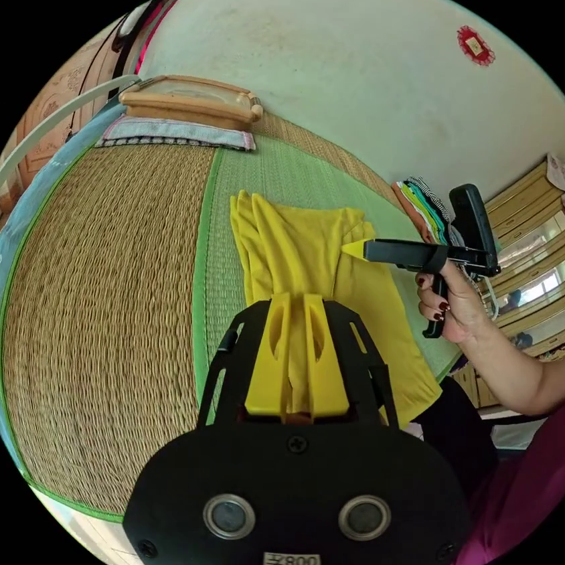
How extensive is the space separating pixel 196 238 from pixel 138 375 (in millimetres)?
204

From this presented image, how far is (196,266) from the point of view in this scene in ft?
0.814

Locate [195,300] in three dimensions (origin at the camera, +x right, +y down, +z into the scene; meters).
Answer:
(-0.111, 0.021, 0.225)

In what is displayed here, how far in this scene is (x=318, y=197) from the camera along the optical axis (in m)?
0.492

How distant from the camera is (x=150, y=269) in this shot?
0.709 ft

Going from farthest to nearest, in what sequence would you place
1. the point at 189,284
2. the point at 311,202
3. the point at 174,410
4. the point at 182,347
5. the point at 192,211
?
the point at 311,202
the point at 192,211
the point at 189,284
the point at 182,347
the point at 174,410

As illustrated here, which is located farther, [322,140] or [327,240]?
[322,140]

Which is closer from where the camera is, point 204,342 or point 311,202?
point 204,342

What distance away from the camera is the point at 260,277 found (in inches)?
10.68

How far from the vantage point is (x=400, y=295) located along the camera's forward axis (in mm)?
442

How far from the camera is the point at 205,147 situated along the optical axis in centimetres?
38.8

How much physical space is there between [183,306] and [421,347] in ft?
1.769

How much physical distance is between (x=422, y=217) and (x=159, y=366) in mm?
1329

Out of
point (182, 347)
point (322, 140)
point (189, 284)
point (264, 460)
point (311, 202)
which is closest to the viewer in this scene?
point (264, 460)

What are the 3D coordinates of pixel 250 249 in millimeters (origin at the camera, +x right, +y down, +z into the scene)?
(-49, -51, 287)

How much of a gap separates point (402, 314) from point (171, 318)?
0.469 metres

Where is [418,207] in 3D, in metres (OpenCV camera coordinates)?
(0.826, -0.493, 0.936)

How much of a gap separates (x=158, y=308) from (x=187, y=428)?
141mm

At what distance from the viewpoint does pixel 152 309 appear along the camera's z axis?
19.6 cm

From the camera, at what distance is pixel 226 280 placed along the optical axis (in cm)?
25.9

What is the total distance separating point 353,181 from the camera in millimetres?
720

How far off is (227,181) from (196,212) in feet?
0.394

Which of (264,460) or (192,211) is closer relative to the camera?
(264,460)
